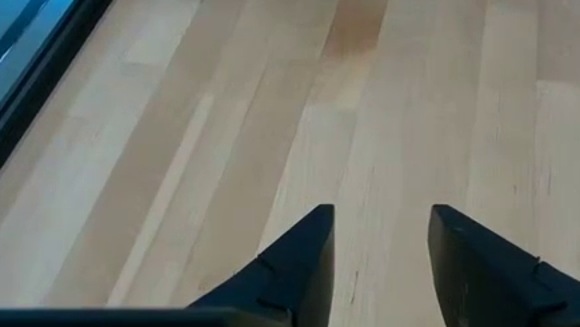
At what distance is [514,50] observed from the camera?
0.36 meters

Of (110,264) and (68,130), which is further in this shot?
(68,130)

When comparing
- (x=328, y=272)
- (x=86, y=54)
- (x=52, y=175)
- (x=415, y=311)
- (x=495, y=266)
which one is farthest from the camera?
(x=86, y=54)

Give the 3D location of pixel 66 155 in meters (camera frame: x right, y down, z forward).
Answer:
(-0.188, -0.007, 0.390)

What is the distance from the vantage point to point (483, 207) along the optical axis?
298 mm

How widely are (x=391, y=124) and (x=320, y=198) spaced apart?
84 mm

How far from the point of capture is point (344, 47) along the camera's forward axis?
0.39m

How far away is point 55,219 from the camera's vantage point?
1.186ft

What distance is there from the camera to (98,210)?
35.9 cm

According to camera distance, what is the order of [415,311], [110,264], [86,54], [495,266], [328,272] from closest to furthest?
[495,266] → [328,272] → [415,311] → [110,264] → [86,54]

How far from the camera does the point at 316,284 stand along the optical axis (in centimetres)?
7.5

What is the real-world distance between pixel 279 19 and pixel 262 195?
18.6 centimetres

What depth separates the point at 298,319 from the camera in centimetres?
6.2

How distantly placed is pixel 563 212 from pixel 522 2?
8.38 inches

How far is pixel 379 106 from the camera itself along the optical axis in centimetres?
35.5

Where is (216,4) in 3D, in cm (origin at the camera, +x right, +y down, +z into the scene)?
(-7.3, -16.2, 44.8)

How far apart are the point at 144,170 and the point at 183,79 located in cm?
9.3

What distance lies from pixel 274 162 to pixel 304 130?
37 millimetres

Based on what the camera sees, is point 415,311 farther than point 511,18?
No

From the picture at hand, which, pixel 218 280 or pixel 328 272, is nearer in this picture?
pixel 328 272

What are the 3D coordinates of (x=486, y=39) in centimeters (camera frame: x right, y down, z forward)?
(17.7, -11.2, 36.7)

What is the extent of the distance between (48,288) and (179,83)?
19.3 centimetres

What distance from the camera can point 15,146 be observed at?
1.323 ft
